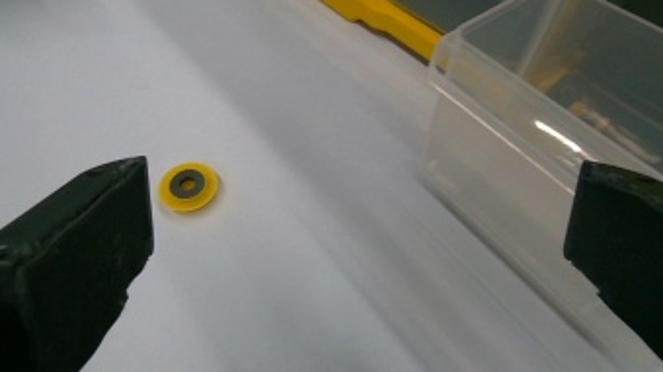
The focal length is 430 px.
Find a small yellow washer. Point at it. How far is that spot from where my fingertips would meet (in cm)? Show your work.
Where the fingertips would meet: pixel (348, 162), depth ≈ 11.2 cm
Small yellow washer: pixel (188, 189), depth ≈ 21.7 cm
Forward = object depth − fingertip depth = 21.7 − 11.2 = 10.5 cm
Right of the fingertips ≈ -7.4 cm
Down from the fingertips ≈ 2.0 cm
Total distance = √(forward² + right² + down²) = √(10.5² + (-7.4)² + 2.0²) = 13.0 cm
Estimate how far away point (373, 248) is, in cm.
20.1
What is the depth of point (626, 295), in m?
0.074
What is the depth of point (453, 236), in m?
0.206
